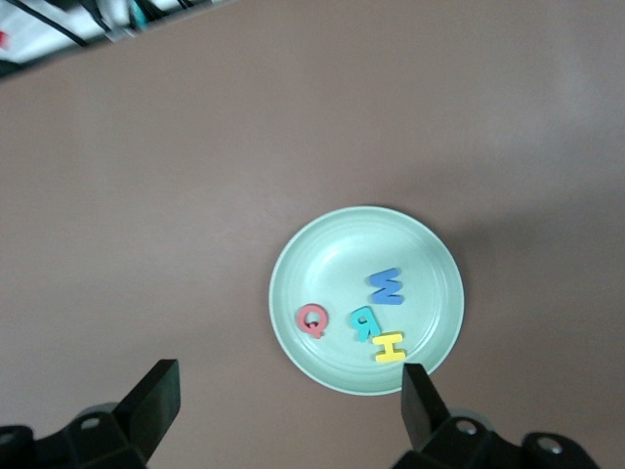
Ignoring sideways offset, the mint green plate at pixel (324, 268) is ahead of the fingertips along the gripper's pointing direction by 250 millimeters.
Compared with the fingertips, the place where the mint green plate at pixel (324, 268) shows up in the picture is higher.
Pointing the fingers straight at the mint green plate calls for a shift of 20 millimeters right and 8 millimeters up.
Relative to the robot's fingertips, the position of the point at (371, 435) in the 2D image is lower.
